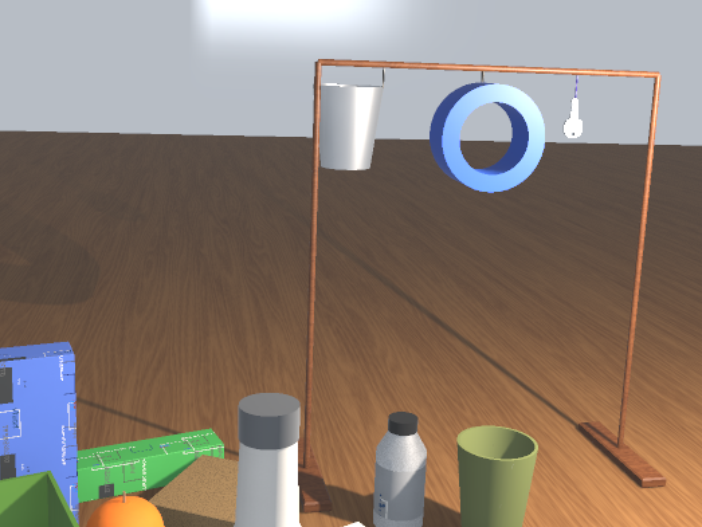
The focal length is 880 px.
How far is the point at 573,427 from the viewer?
1.166 metres

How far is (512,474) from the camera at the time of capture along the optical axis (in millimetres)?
823

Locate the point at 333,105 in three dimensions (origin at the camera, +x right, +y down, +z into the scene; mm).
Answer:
(-18, -163, 897)

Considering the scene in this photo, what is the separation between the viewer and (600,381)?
4.385ft

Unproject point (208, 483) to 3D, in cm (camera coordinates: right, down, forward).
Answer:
(-14.6, 22.6, 91.1)

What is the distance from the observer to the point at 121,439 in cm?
108.2

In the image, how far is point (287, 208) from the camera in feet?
8.948

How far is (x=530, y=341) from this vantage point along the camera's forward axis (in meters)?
1.516

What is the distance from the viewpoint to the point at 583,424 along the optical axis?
1146 mm

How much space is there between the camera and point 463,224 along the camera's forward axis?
2.570 meters

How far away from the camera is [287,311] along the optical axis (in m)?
1.636
